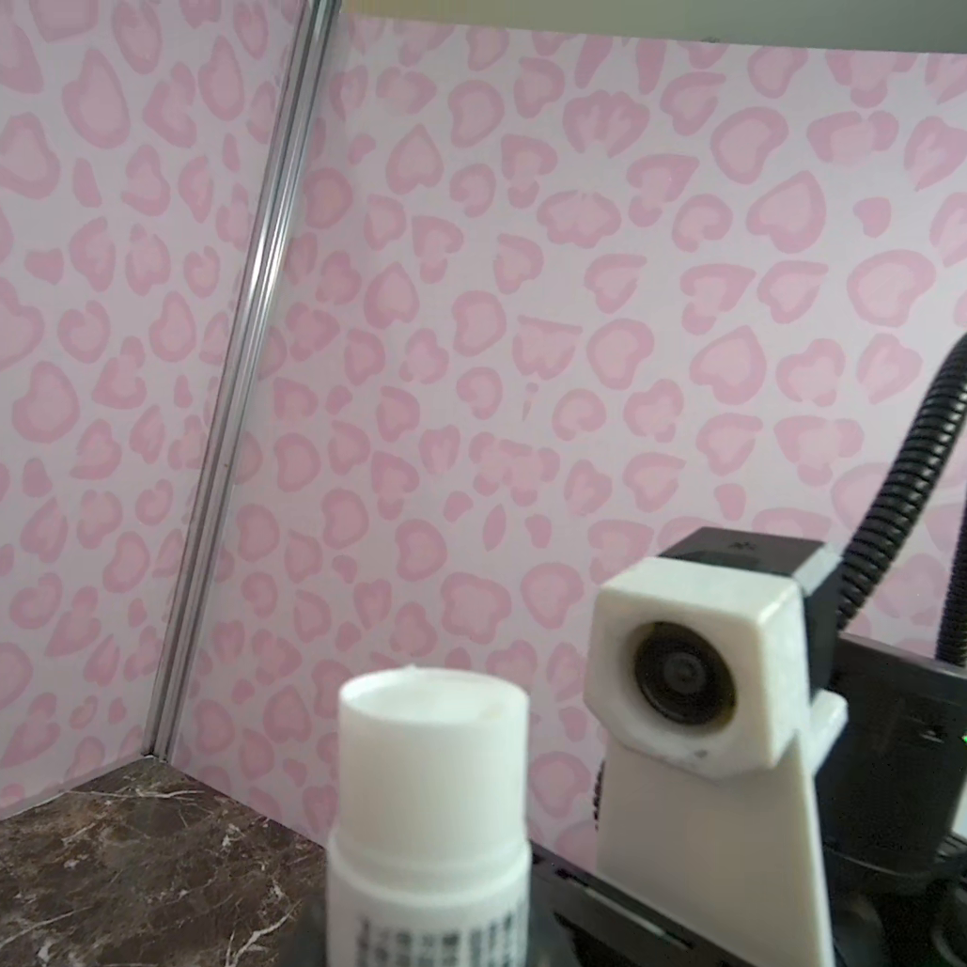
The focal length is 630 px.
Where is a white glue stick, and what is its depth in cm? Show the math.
Position in the image: (428, 855)
Edge pixels: (327, 897), (527, 898)
Size in pixels = √((527 - 327)² + (898 - 897)²) = 200 px
Physical size ≈ 2.3 cm
Depth = focal length × physical size / size in pixels = 630 × 2.3 / 200 = 7.2 cm
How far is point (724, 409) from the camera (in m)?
0.678
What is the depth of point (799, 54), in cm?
65.0
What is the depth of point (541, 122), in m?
0.730
